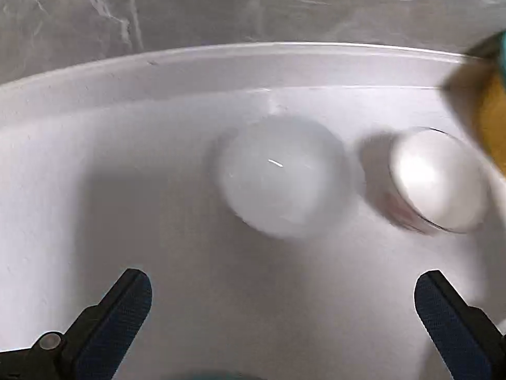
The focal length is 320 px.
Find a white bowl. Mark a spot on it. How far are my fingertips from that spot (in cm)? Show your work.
Where the fingertips would meet: at (280, 264), depth ≈ 13.1 cm
White bowl: at (287, 175), depth ≈ 29.9 cm
Forward = object depth - fingertip depth = 29.9 - 13.1 = 16.8 cm
Right of the fingertips ≈ 0.7 cm
Down from the fingertips ≈ -4.0 cm
Total distance = √(forward² + right² + down²) = √(16.8² + 0.7² + (-4.0)²) = 17.3 cm
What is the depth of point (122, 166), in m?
0.279
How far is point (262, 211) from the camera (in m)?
0.278
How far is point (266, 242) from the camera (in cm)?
26.6
